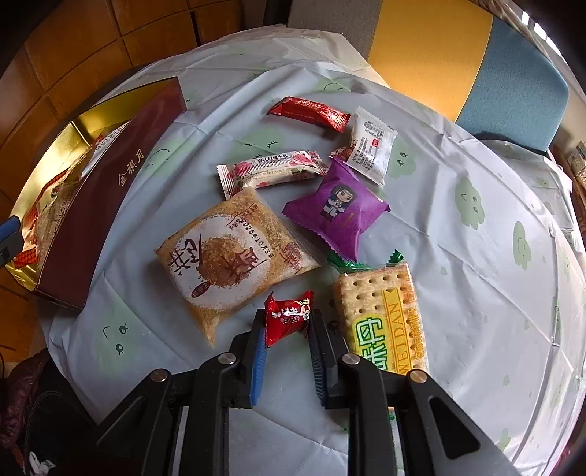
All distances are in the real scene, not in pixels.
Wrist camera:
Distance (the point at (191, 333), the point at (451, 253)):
8 in.
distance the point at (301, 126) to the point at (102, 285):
9 in.
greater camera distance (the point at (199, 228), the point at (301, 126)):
The point at (301, 126).
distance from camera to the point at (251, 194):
6 in.
